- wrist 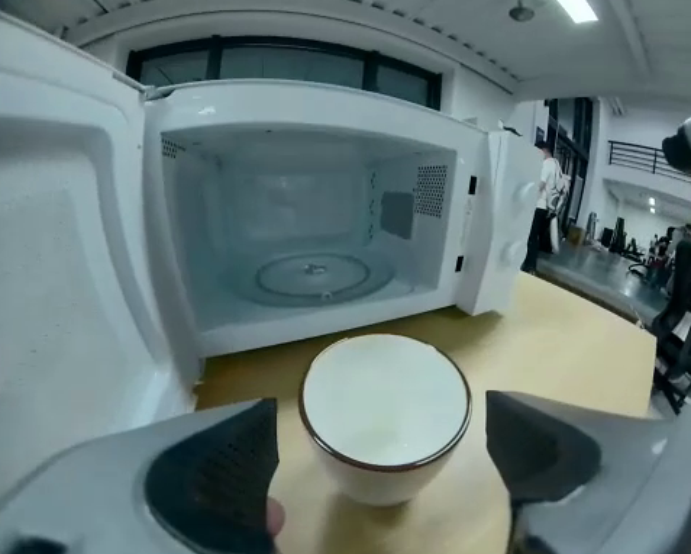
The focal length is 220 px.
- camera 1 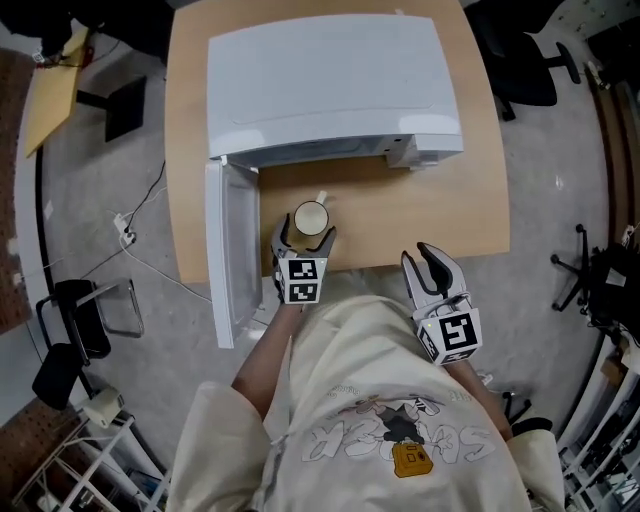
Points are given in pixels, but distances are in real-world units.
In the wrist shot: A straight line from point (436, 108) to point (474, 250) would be 297 cm long.
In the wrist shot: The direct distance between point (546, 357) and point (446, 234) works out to 21 cm.
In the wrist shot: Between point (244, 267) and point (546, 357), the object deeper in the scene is point (244, 267).
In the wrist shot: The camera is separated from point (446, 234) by 25 cm.
